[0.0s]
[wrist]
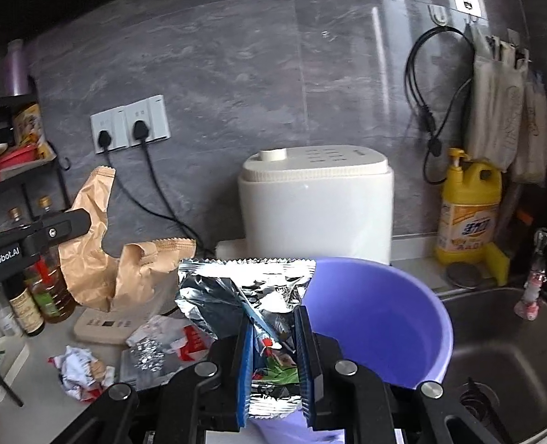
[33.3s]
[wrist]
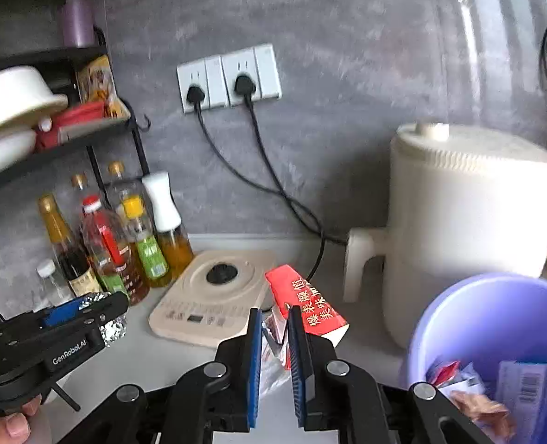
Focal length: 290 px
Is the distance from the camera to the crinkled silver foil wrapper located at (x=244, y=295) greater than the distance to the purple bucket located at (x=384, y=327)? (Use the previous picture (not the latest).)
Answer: No.
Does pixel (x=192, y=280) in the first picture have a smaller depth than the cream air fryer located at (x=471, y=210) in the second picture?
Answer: Yes.
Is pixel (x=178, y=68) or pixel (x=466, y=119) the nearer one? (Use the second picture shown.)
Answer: Pixel (x=466, y=119).
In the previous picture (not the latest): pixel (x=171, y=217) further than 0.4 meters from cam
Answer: Yes.
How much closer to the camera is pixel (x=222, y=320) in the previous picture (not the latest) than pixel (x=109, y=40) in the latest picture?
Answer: 0.287 meters.
